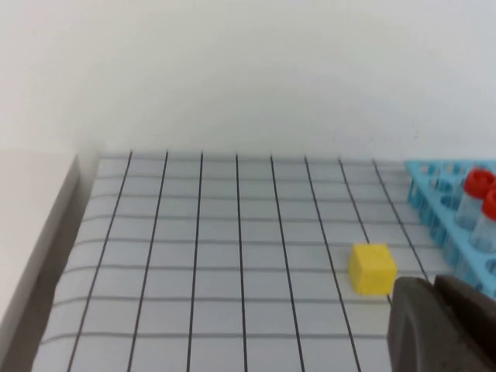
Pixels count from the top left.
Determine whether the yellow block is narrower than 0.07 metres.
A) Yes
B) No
A)
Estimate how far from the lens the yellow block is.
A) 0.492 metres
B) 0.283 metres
A)
